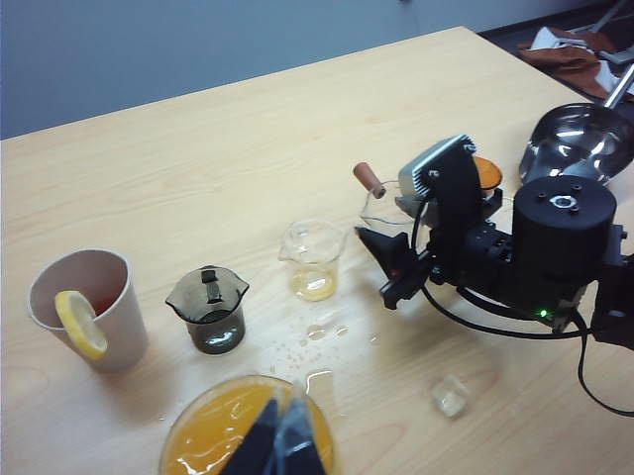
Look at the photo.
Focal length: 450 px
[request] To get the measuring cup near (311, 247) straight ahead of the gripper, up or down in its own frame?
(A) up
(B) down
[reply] B
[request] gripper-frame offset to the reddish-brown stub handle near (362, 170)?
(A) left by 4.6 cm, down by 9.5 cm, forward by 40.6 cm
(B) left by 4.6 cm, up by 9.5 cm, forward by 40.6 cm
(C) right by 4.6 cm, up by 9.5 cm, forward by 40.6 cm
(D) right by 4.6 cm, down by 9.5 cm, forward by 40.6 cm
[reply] D
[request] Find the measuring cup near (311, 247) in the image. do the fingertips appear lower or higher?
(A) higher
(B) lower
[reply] B
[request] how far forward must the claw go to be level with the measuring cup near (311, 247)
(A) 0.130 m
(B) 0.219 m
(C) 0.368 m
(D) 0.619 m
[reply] C
